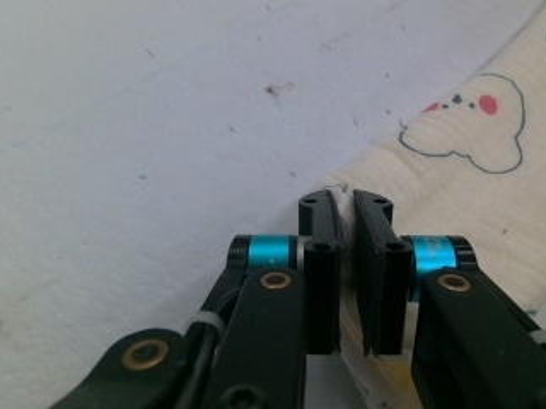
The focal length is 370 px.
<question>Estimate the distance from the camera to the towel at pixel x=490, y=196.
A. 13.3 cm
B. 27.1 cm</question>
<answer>A</answer>
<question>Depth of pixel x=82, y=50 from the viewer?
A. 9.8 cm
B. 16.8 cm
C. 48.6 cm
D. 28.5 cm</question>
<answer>B</answer>
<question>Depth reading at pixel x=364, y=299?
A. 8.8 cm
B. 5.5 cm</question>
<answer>A</answer>
